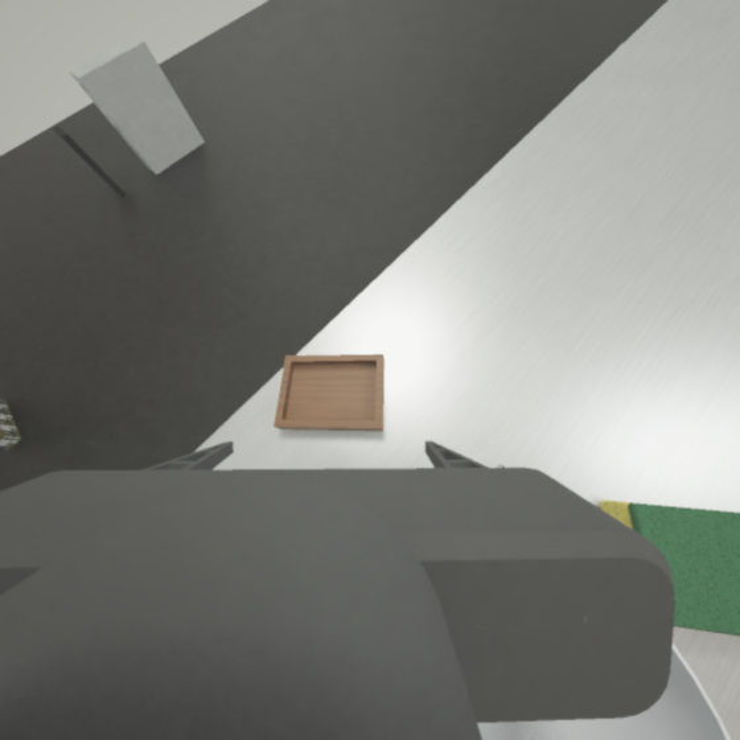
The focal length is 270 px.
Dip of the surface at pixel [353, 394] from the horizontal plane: 0 degrees
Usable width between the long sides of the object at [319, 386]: 5.2 cm
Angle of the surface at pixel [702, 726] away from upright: 3 degrees
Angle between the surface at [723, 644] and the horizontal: 0 degrees
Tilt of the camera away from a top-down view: 23 degrees
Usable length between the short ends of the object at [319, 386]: 7.8 cm
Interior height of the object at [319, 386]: 0.8 cm
